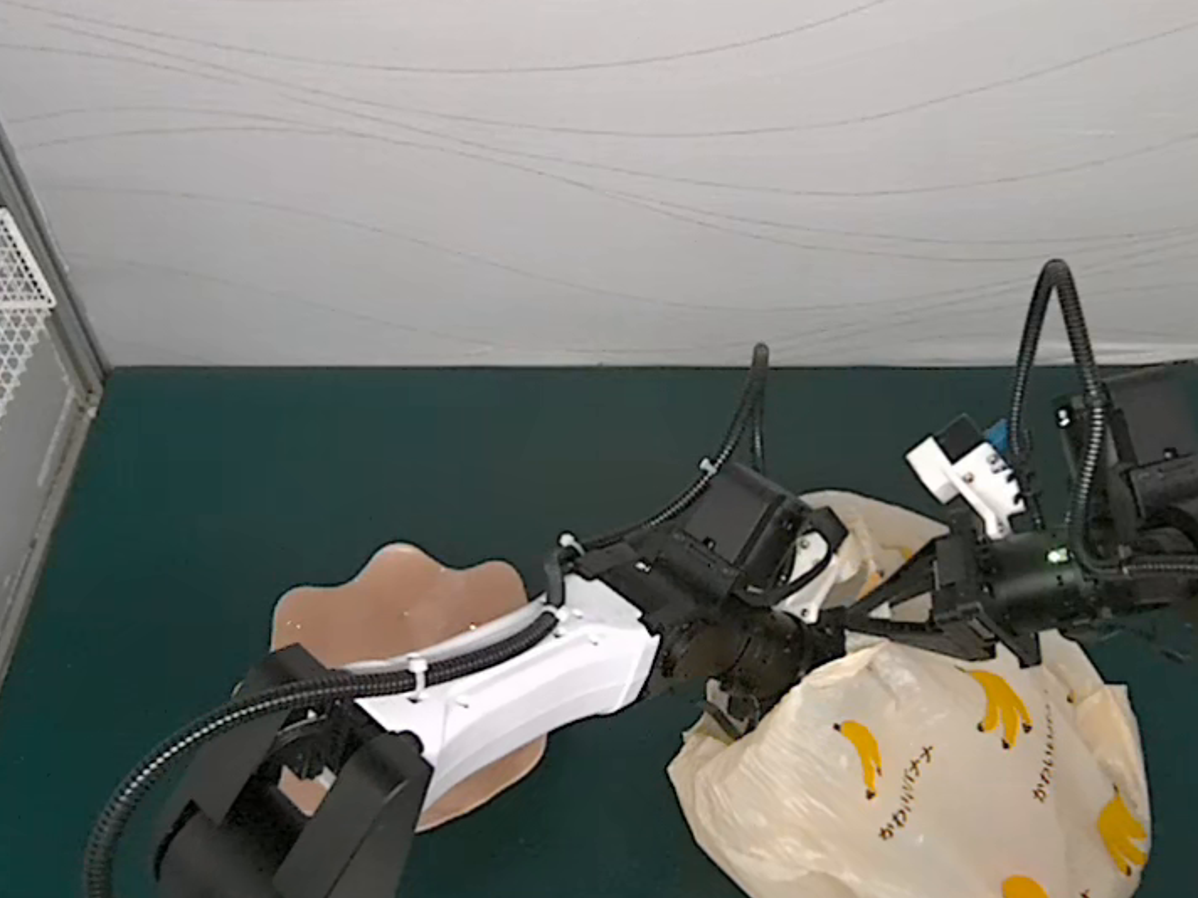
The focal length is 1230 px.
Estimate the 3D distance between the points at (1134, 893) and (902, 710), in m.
0.262
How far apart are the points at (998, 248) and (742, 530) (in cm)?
58.4
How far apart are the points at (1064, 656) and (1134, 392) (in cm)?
36.1
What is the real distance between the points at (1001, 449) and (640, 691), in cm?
27.3
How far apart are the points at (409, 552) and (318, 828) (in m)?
0.506
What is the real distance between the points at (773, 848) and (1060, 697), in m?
0.249
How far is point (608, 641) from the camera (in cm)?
63.1
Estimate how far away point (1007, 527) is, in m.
0.730
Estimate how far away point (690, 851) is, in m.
0.804
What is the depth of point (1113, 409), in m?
0.639
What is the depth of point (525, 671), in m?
0.579
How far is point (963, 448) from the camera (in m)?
0.750
